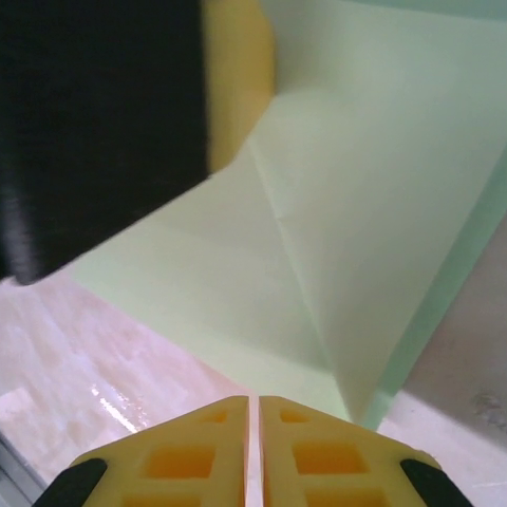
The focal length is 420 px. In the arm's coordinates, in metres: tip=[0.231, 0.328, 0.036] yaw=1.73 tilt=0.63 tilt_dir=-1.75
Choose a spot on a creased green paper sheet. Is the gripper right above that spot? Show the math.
Creased green paper sheet: at (307, 271)
Going straight down, the gripper lands at: (309, 365)
Offset right in the image ~ -0.002 m
Offset up in the image ~ 0.028 m
Image right, in the arm's axes = (cos(yaw), sin(yaw)) = (cos(1.73), sin(1.73)) = (-0.159, 0.987)
Image up, in the arm's axes = (-sin(yaw), cos(yaw)) = (-0.987, -0.159)
Move = offset right * image right + offset up * image up = -0.002 * (-0.159, 0.987) + 0.028 * (-0.987, -0.159) = (-0.027, -0.006) m
New position = tip + move = (0.231, 0.328) + (-0.027, -0.006) = (0.204, 0.322) m
Length of the move = sqrt((-0.027)**2 + (-0.006)**2) = 0.028 m
Lined up (within 0.02 m)? 0.028 >= 0.02, so no
